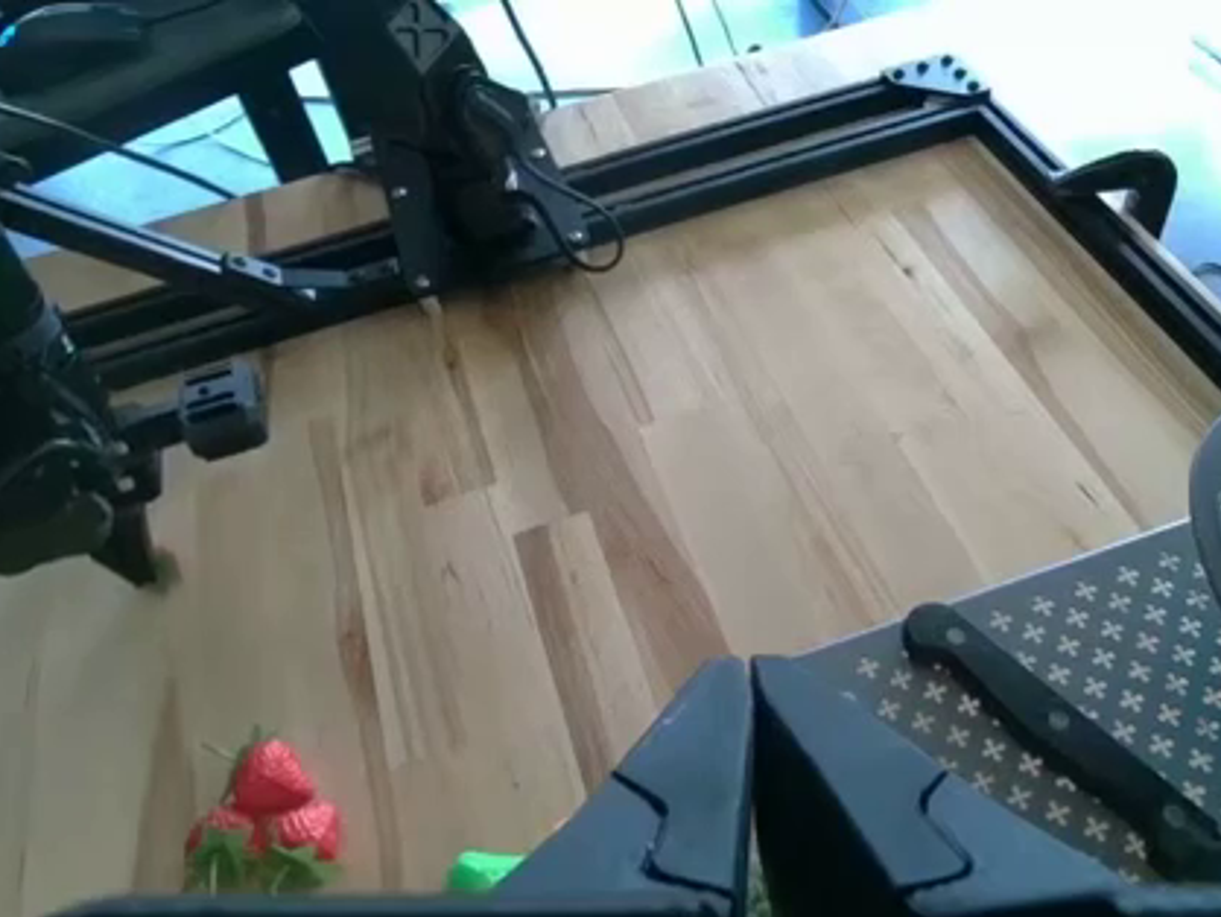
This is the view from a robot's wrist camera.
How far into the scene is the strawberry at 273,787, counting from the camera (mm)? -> The strawberry at 273,787 sits about 426 mm away.
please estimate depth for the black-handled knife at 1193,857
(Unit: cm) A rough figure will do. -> Roughly 26 cm from the viewpoint.
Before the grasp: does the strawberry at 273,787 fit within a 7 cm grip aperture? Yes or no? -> Yes
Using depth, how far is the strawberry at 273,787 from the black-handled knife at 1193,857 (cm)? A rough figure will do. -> Looks like 37 cm.
